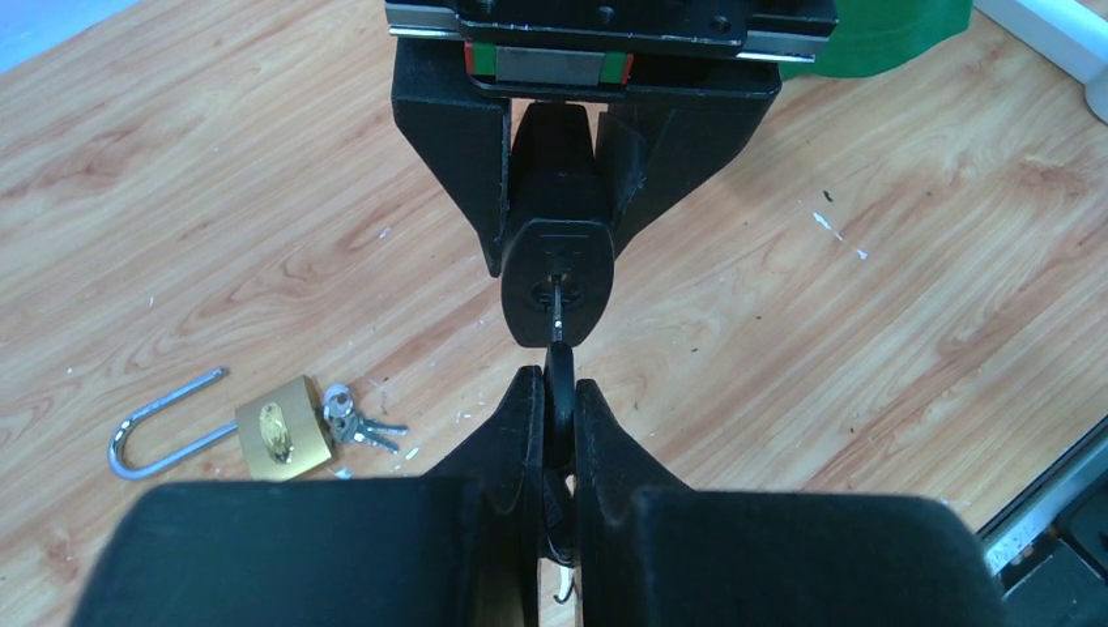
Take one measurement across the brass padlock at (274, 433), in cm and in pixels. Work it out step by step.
True size ≈ 4.6 cm
Edges: (242, 445), (317, 419)
Apparent size = √((317 - 242)² + (445 - 419)²) = 79 px
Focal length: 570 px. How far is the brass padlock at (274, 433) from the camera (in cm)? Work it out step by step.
Distance = focal length · true size / apparent size = 570 · 4.6 / 79 = 33.2 cm
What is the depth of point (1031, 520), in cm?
28.6
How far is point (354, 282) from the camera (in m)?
0.37
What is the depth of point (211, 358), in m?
0.36
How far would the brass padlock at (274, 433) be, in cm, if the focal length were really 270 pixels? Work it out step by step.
Distance = focal length · true size / apparent size = 270 · 4.6 / 79 = 15.7 cm
